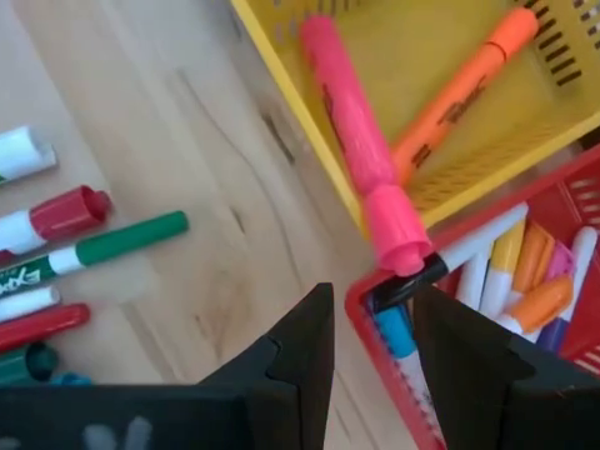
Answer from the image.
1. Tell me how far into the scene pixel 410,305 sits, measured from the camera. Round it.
~19 cm
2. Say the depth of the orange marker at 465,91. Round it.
~18 cm
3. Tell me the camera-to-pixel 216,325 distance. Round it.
~19 cm
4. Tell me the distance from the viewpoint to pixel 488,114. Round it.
~20 cm
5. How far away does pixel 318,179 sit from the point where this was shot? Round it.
~20 cm
